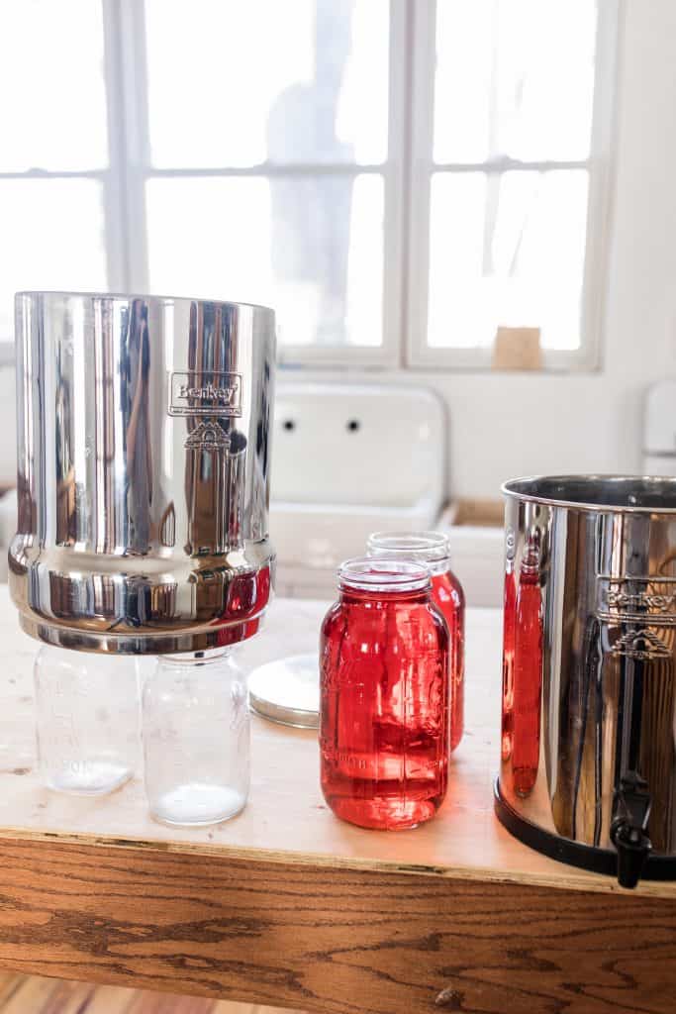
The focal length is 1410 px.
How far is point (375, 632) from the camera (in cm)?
123.6
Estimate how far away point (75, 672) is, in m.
1.351
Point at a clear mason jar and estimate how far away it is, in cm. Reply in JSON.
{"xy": [439, 596], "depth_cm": 140.0}
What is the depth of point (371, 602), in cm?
123.2
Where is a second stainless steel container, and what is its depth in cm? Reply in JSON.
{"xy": [143, 471], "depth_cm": 117.3}
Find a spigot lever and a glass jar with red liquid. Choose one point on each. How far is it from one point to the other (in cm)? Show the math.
Spigot lever: at (631, 828), depth ≈ 113.7 cm
Glass jar with red liquid: at (384, 695), depth ≈ 123.4 cm
Offset across the image ≈ 21.7 cm
Depth offset = 123.4 − 113.7 = 9.7 cm
Distance = √(offset across the image² + depth offset²) = √(21.7² + 9.7²) = 23.8 cm
